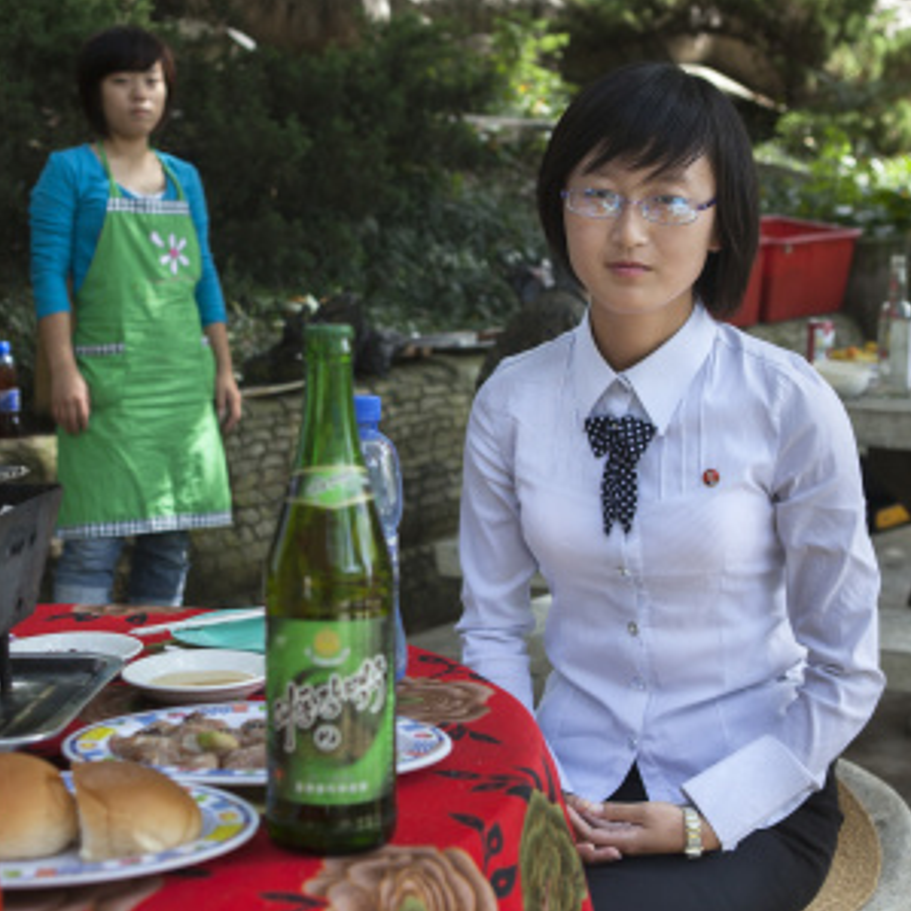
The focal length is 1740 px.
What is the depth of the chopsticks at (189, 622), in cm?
249.5
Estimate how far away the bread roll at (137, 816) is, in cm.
154.4
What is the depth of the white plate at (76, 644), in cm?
235.4
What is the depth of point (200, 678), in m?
2.18
